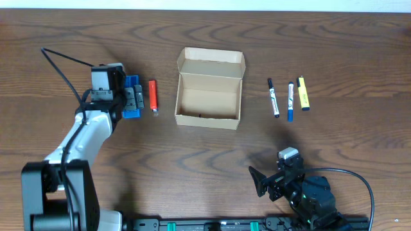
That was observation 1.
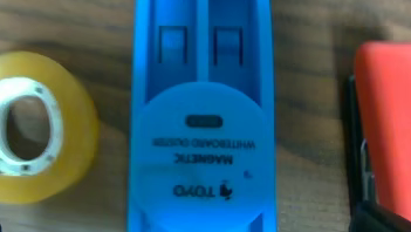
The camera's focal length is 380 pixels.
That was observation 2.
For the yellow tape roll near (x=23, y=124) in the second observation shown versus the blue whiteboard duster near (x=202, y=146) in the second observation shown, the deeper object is the yellow tape roll.
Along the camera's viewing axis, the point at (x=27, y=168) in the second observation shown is 0.136 metres out.
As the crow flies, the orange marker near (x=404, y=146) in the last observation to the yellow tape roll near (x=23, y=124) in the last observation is 0.144 metres.
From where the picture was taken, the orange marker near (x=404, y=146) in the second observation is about 0.134 metres away.
